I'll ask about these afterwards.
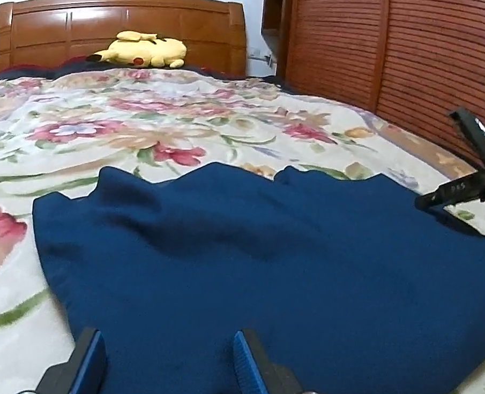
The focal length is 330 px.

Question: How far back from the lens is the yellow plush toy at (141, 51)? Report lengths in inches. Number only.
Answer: 58.4

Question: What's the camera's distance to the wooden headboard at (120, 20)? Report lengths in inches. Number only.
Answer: 61.8

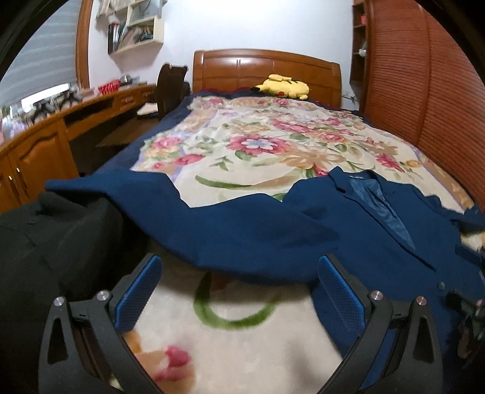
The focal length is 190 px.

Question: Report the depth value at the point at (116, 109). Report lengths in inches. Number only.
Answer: 39.7

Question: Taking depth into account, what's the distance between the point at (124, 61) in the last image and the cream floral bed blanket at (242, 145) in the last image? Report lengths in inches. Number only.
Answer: 77.1

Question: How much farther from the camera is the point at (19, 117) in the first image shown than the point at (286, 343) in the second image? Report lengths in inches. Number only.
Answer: 21.8

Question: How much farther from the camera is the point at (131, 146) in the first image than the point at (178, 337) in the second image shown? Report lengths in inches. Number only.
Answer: 15.1

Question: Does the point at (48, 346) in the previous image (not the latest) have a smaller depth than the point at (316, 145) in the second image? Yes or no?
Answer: Yes.

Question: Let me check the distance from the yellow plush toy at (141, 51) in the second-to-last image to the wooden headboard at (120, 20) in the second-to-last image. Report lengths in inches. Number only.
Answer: 13.1

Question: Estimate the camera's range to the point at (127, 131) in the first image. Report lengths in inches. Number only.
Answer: 24.2

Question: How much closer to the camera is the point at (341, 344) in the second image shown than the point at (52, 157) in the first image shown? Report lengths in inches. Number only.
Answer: 12.3

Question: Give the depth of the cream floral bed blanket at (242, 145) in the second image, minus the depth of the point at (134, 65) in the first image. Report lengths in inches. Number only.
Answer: -36.4

